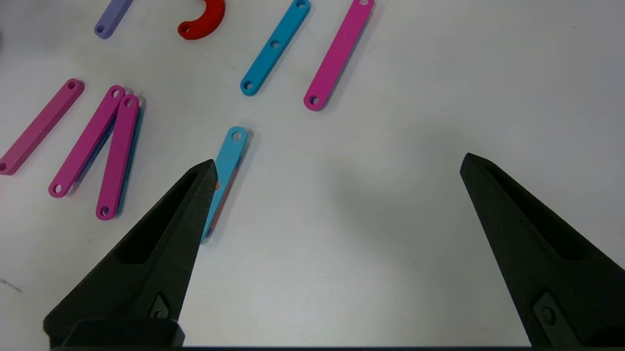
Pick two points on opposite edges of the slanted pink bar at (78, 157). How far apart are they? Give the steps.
True size ~ 12.9 cm
Edges: (54, 197), (122, 87)
Apparent size = sqrt((122 - 54)**2 + (197 - 87)**2) = 129 px
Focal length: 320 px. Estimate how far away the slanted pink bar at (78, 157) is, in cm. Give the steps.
Depth = focal length * true size / apparent size = 320 * 12.9 / 129 = 32.0 cm
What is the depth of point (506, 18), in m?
0.297
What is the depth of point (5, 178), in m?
0.341
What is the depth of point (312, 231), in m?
0.284
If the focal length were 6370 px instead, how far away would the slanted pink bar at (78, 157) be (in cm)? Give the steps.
Depth = focal length * true size / apparent size = 6370 * 12.9 / 129 = 637.0 cm
